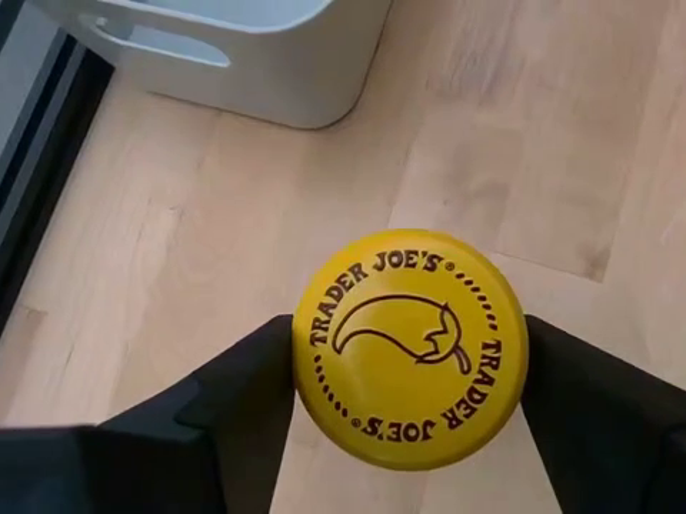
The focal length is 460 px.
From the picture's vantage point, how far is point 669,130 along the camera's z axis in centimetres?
19.3

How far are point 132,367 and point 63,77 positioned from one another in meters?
0.14

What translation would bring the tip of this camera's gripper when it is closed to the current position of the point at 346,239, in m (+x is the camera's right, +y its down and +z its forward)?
(-0.013, -0.028, 0.097)

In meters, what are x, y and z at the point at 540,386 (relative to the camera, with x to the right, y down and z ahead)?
(0.038, 0.025, 0.088)

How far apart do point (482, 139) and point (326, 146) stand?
71 millimetres

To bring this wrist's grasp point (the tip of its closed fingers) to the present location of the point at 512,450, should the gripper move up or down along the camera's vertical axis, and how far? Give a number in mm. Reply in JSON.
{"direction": "down", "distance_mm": 57}

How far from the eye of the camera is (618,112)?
19.8 centimetres

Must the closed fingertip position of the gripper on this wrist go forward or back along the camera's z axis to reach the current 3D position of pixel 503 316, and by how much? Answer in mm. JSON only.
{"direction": "back", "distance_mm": 21}

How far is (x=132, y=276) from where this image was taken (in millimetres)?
218

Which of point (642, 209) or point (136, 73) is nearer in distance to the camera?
point (642, 209)

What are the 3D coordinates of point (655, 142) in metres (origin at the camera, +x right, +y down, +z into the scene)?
(0.135, -0.050, 0.193)

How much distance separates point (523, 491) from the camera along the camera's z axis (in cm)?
17.7

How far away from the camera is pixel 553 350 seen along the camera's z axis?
8.4 centimetres

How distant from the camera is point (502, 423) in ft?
0.28

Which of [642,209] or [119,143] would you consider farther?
[119,143]

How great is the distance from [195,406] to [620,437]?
61 millimetres

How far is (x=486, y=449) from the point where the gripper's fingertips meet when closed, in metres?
0.10

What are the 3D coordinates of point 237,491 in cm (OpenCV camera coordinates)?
(-1.5, 3.3, 6.5)

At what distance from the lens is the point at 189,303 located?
8.32 inches

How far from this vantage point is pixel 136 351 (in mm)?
211

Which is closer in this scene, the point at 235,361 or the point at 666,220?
the point at 235,361

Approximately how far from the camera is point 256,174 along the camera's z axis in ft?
0.71

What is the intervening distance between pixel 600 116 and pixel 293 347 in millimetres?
182

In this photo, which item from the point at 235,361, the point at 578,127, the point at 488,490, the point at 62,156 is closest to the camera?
the point at 235,361

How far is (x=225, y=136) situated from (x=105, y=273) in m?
0.09

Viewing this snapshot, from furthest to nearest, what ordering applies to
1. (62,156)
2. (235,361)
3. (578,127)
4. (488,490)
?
1. (62,156)
2. (578,127)
3. (488,490)
4. (235,361)

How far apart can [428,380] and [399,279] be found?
0.02m
